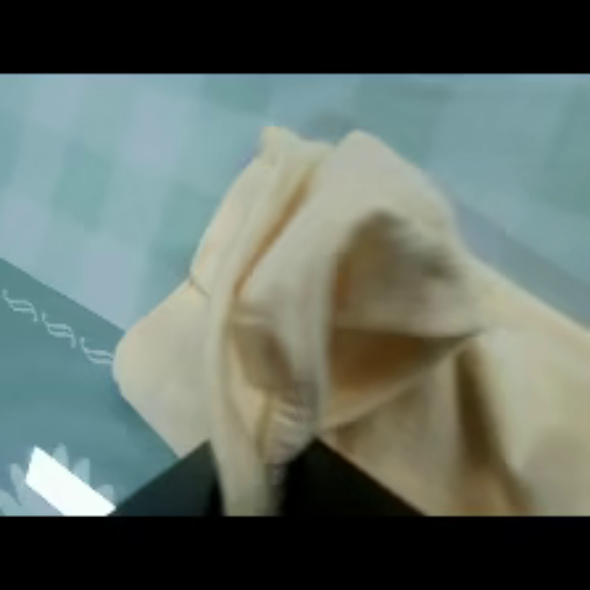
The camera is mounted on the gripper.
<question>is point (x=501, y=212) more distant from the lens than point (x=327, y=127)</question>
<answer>no</answer>
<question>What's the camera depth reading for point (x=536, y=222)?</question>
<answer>approximately 19.9 cm</answer>
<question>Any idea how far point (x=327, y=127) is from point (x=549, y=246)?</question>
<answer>approximately 9.5 cm</answer>
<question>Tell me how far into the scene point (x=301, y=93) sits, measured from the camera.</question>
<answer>approximately 24.6 cm</answer>
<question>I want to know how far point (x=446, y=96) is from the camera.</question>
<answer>approximately 21.4 cm</answer>
